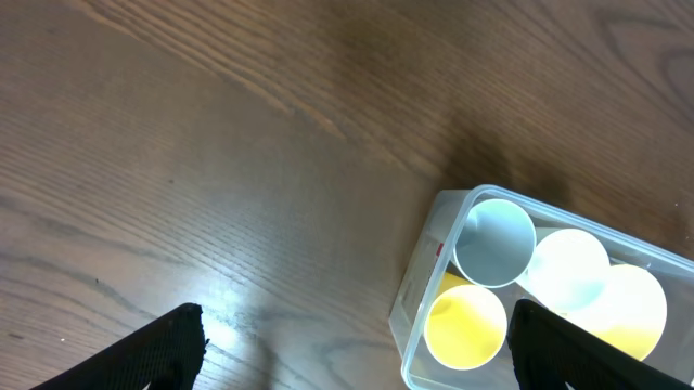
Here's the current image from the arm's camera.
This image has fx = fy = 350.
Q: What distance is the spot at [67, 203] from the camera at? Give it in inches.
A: Roughly 13.1 inches from the viewpoint.
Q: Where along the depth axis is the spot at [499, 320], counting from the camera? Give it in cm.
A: The depth is 31.4 centimeters.
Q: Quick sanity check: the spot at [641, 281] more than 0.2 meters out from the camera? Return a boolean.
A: true
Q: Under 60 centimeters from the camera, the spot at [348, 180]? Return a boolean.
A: true
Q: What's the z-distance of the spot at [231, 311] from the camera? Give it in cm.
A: 36.5 centimeters or so.
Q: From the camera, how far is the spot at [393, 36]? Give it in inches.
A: 14.3 inches or so.
